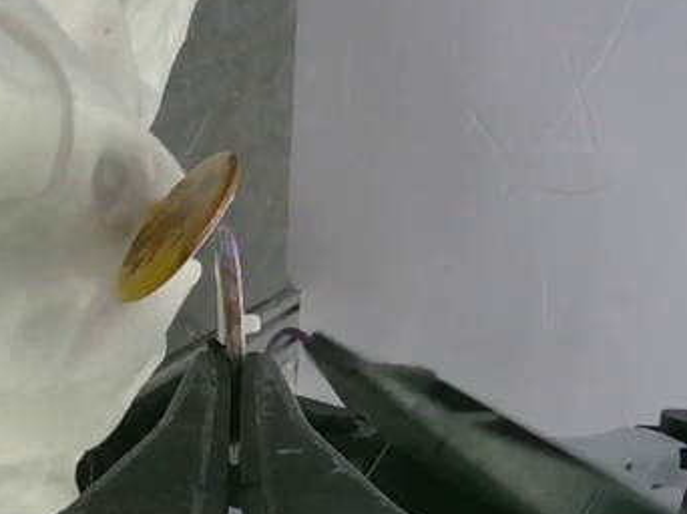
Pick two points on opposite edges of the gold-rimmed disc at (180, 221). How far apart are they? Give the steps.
Real size ~ 4.0 cm
Endpoints: (116, 286), (238, 164)
Size in pixels = sqrt((238 - 116)**2 + (286 - 164)**2) = 173 px
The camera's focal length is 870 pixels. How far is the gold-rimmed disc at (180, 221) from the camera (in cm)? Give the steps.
Depth = focal length * real size / size in pixels = 870 * 4.0 / 173 = 20.1 cm
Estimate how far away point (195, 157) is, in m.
0.571
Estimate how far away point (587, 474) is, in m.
0.209
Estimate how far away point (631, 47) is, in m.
0.701
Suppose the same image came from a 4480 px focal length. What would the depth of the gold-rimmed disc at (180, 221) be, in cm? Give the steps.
Depth = focal length * real size / size in pixels = 4480 * 4.0 / 173 = 103.6 cm
